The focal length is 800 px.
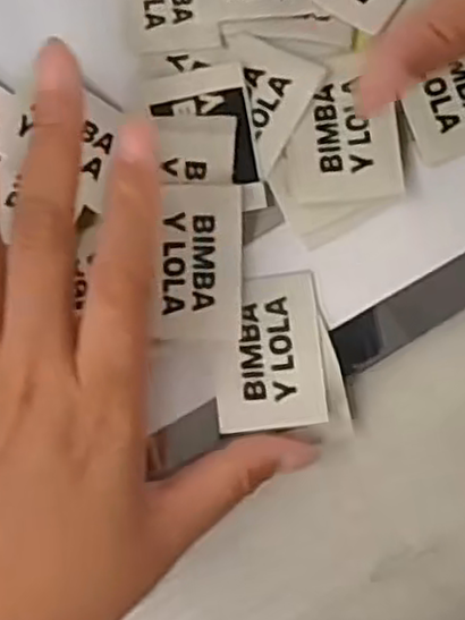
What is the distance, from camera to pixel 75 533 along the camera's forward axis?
0.715ft

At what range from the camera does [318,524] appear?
0.28m

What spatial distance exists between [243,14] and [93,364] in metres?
0.13

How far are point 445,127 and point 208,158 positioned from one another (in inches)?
3.06

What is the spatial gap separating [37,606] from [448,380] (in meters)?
0.15

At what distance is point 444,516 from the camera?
0.908 feet

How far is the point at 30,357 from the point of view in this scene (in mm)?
219

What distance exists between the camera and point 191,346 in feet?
0.85

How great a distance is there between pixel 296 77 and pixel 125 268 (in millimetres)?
95

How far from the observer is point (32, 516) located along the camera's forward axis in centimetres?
21.7

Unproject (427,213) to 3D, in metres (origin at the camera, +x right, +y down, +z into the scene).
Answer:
(0.063, -0.032, 0.264)

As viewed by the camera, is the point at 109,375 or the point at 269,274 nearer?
the point at 109,375

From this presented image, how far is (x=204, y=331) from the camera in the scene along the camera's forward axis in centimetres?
25.8

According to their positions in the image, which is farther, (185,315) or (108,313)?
(185,315)

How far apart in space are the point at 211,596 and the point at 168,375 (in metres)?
0.08

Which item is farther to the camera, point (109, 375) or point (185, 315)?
point (185, 315)

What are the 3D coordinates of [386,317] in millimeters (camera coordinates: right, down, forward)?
(50, 2, 265)

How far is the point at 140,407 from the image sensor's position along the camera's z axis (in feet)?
0.74

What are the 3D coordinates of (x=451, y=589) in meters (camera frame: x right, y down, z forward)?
(0.071, 0.091, 0.275)

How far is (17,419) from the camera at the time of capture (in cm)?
21.9

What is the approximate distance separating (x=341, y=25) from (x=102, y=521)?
172 millimetres
